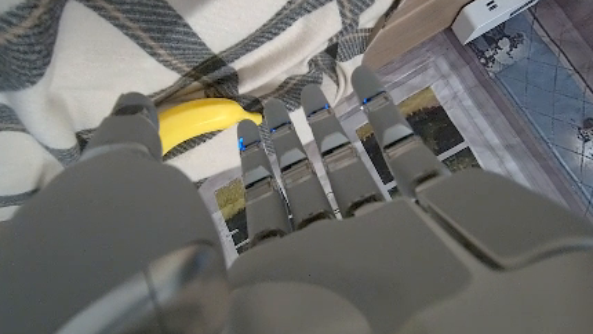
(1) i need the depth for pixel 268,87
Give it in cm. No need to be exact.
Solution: 37 centimeters
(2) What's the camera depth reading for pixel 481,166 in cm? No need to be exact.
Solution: 58 centimeters
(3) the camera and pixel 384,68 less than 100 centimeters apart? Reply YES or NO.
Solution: YES
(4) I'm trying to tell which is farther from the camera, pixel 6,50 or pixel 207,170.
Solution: Pixel 207,170
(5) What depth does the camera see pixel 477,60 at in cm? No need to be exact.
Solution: 61 centimeters
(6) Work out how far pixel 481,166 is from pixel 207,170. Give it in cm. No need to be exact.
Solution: 49 centimeters
